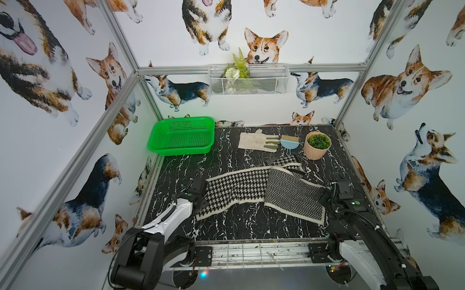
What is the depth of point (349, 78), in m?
1.028
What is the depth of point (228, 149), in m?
1.121
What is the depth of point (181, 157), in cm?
108.7
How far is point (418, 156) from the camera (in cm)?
70.7
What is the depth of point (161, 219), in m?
0.488
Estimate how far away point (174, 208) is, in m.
0.549
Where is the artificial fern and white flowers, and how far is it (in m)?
(238, 71), 0.832 m
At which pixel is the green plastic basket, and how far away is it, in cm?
(168, 136), 118.5 cm
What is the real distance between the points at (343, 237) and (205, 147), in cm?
75.8
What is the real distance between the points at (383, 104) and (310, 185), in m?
0.532
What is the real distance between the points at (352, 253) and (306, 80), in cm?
84.0
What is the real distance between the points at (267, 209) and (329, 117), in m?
0.780
